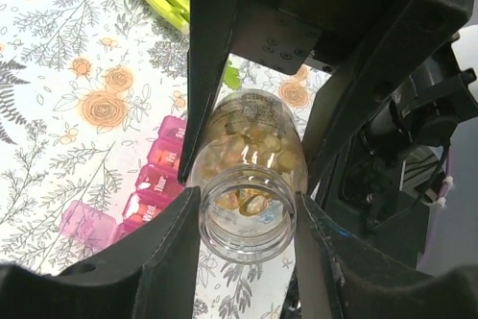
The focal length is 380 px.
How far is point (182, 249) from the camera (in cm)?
8.7
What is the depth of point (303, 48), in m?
0.186
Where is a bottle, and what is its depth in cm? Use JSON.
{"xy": [250, 170], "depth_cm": 14.2}
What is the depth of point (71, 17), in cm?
40.9
